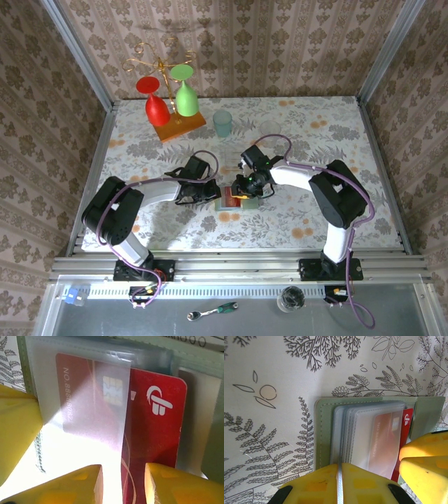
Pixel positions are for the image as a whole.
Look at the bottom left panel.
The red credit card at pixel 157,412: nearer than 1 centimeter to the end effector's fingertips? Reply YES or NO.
NO.
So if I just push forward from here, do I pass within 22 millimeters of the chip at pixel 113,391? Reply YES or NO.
NO.
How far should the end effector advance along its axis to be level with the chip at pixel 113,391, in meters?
0.009
